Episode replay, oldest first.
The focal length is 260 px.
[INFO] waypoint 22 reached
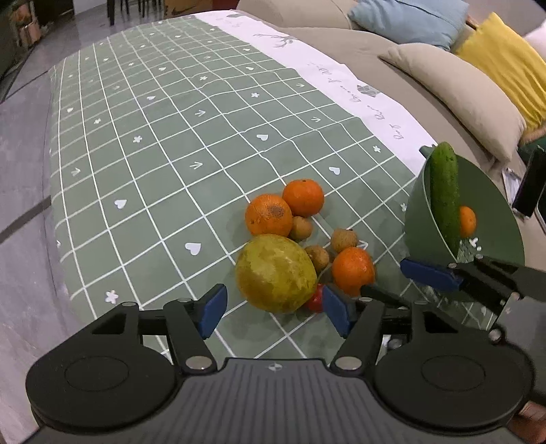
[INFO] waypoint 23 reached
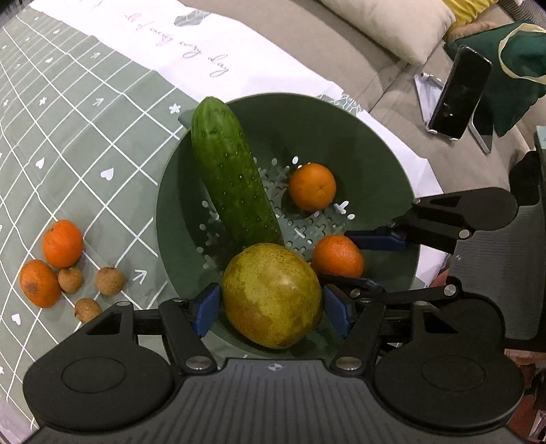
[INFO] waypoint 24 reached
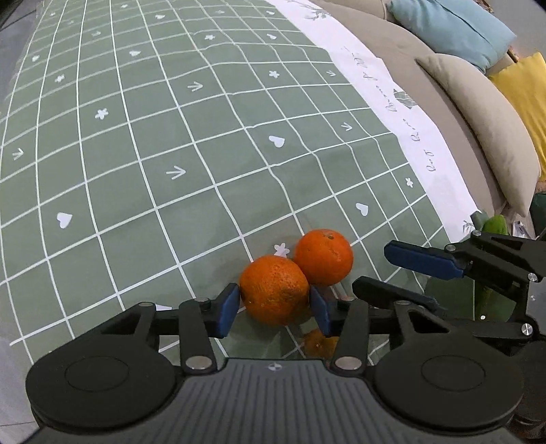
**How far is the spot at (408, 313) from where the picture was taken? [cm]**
Approximately 8 centimeters.

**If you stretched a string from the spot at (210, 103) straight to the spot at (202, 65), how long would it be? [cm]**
The distance is about 7 centimeters.

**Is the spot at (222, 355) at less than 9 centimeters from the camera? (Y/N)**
N.

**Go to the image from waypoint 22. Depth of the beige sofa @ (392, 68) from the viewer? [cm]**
The camera is 54 centimeters from the beige sofa @ (392, 68).

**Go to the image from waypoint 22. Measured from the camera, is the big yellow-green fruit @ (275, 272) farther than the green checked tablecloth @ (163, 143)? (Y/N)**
N.

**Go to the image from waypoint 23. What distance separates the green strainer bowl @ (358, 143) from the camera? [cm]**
Somewhere near 21 centimeters.

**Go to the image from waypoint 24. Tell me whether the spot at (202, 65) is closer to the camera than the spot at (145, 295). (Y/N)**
N.

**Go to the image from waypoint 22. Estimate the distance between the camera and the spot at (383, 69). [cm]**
Roughly 53 centimeters from the viewpoint.

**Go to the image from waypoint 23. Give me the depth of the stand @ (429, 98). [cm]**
Around 34 centimeters.

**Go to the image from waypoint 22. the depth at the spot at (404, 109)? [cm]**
Close to 44 centimeters.

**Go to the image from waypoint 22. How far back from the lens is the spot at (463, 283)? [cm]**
It's 15 centimeters away.

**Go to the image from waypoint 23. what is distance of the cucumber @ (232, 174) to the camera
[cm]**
I'd estimate 15 centimeters.

